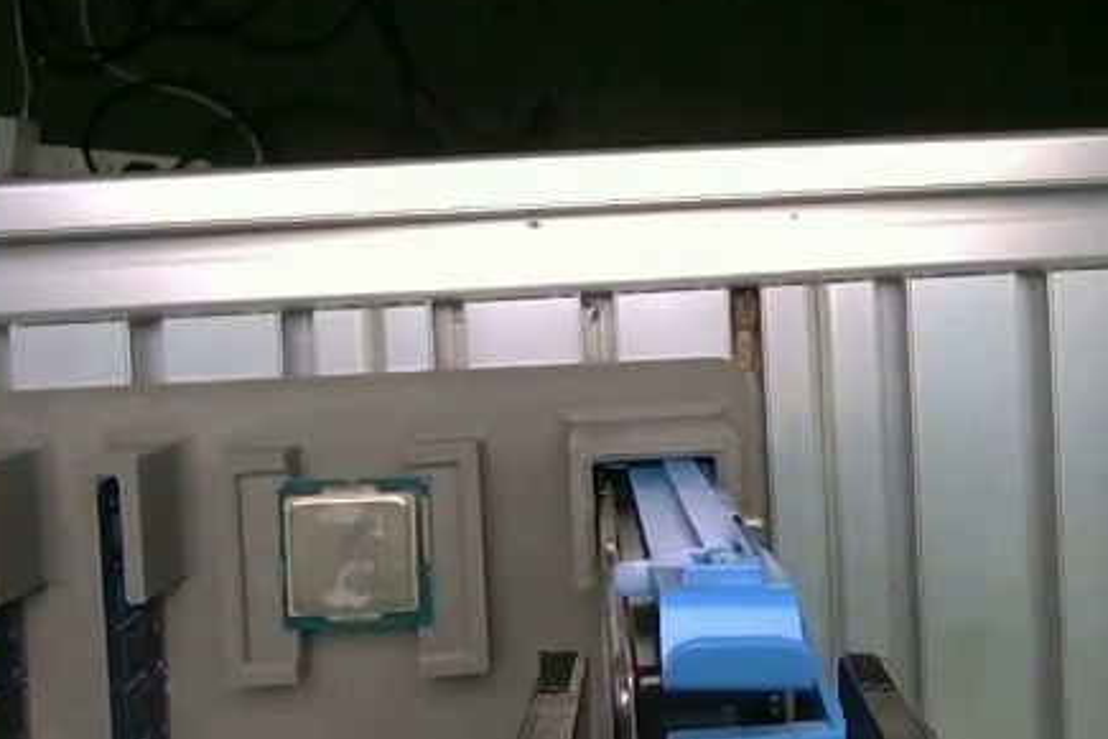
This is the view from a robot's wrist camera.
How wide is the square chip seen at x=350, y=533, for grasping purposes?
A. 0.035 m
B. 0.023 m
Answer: A.
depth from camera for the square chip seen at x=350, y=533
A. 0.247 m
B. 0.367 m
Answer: A.
